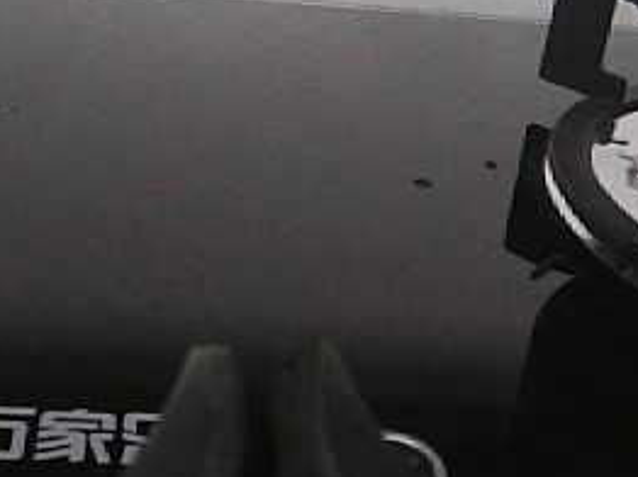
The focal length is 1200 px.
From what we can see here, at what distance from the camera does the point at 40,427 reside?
9.45 inches

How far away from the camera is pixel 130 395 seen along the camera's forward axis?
252mm

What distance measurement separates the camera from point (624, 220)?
325 millimetres

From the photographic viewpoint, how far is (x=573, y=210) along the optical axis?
32.9 centimetres
